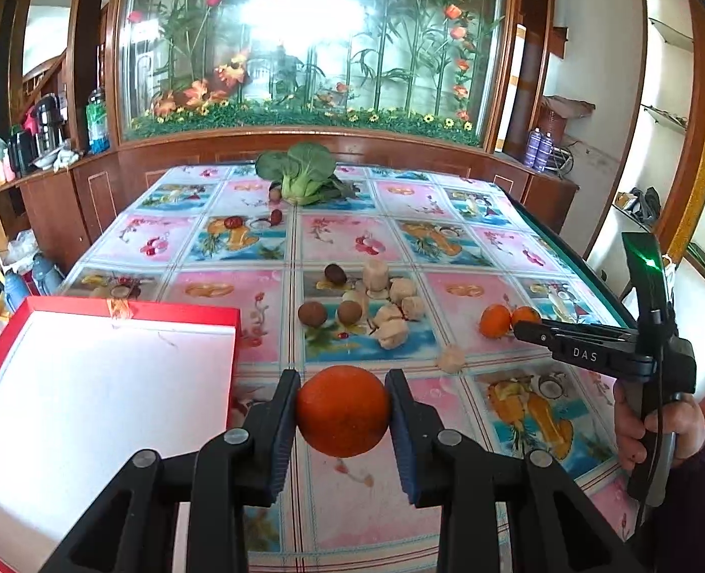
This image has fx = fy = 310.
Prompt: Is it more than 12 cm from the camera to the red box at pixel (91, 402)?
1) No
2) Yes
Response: 2

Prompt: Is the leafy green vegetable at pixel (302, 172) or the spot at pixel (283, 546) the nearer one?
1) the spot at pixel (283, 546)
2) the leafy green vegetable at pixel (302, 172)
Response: 1

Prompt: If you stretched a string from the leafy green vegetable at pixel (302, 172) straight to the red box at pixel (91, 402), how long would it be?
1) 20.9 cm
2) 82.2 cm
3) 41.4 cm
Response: 3

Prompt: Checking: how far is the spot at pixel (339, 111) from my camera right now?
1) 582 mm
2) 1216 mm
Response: 2

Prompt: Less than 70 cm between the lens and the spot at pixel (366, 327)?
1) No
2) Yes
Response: 2

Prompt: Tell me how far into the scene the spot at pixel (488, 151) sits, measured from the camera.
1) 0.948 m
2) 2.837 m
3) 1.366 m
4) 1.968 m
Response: 3

